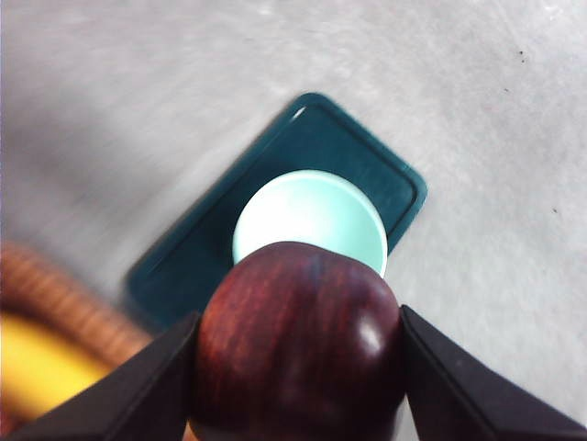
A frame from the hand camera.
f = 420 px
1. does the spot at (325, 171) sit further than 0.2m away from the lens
yes
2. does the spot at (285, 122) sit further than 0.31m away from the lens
yes
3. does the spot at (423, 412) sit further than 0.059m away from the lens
yes
